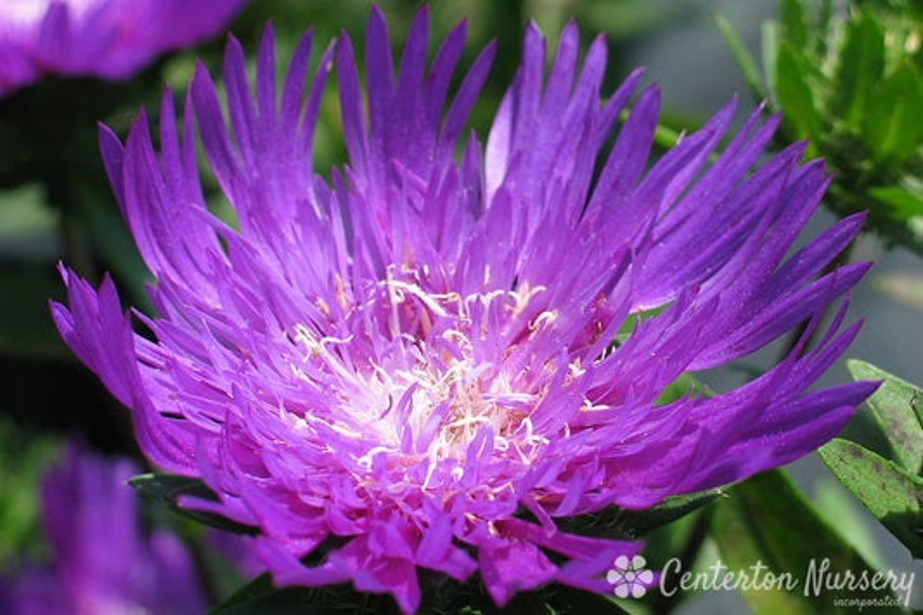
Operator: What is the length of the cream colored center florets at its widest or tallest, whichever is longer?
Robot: 2.5 centimetres
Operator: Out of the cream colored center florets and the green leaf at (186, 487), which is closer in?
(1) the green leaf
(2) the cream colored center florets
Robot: 1
